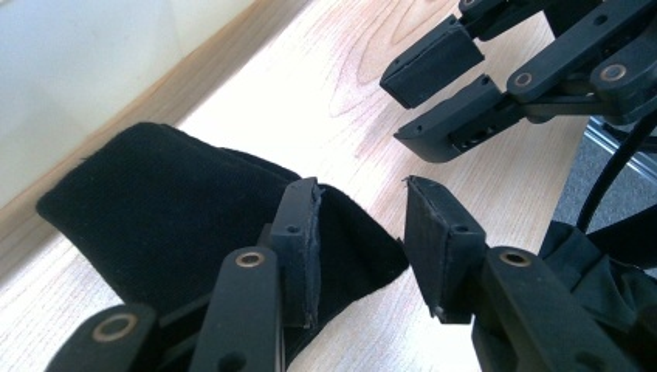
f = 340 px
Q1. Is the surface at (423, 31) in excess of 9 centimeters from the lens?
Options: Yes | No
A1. Yes

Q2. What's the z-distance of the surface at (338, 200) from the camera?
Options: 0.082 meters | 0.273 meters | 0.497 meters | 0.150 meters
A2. 0.150 meters

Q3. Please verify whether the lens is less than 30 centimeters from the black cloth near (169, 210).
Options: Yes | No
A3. Yes

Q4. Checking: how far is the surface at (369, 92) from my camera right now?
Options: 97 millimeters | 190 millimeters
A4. 190 millimeters

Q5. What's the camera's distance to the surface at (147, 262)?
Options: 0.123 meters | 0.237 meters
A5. 0.123 meters

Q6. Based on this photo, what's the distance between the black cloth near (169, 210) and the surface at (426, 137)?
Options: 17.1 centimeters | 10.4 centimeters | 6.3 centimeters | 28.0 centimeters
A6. 10.4 centimeters

